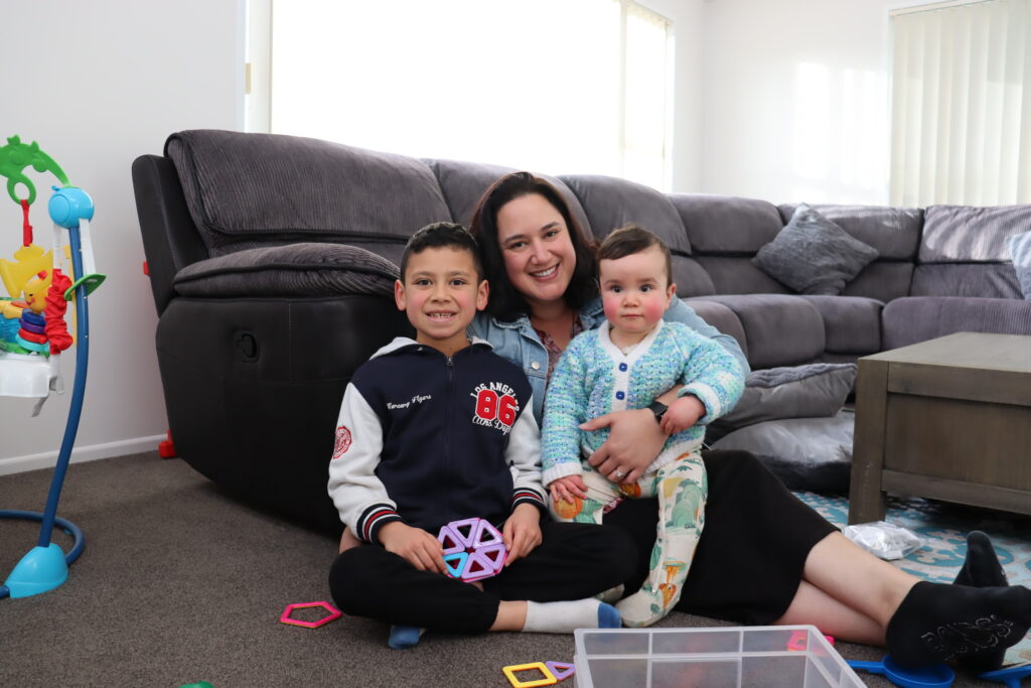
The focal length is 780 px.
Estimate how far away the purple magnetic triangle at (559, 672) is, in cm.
104.6
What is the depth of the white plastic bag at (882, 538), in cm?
154.0
